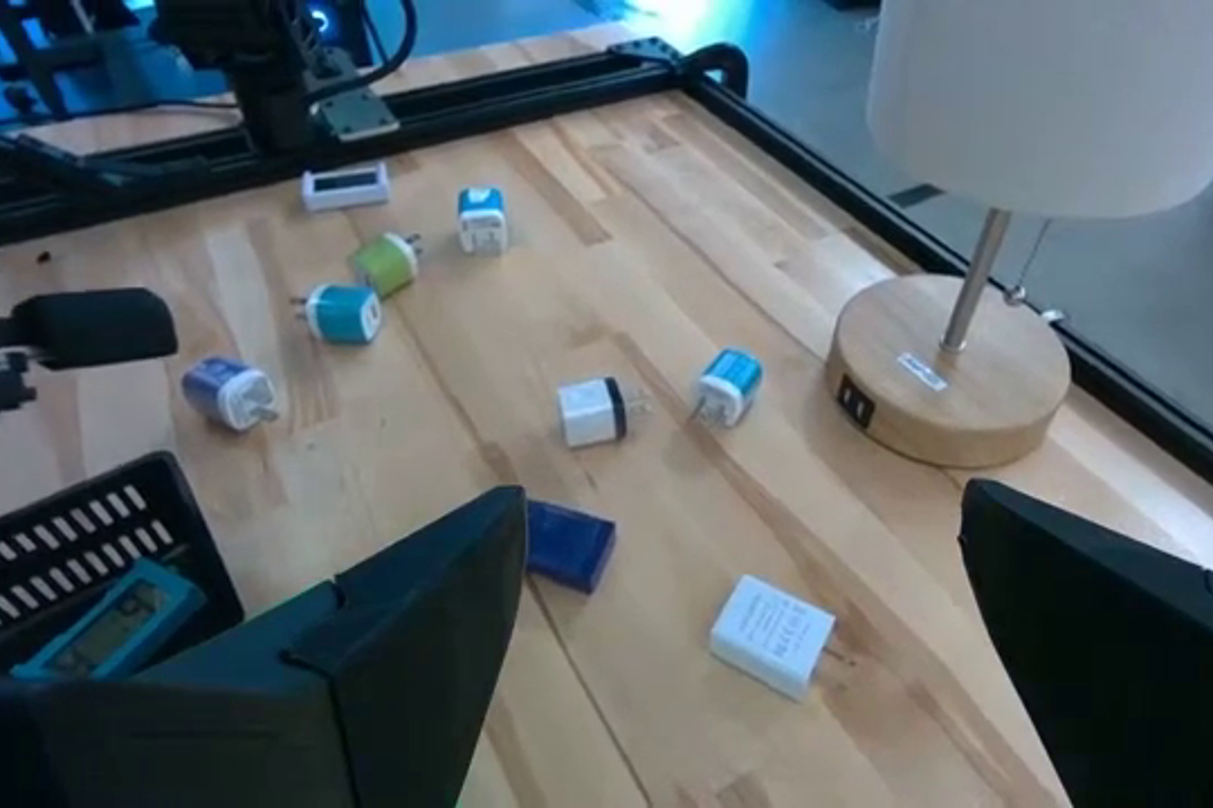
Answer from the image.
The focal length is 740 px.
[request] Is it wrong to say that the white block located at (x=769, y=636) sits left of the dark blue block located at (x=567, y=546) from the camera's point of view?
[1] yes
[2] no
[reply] 1
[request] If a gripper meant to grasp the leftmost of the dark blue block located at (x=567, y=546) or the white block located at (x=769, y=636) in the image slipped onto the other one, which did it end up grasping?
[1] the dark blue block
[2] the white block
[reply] 2
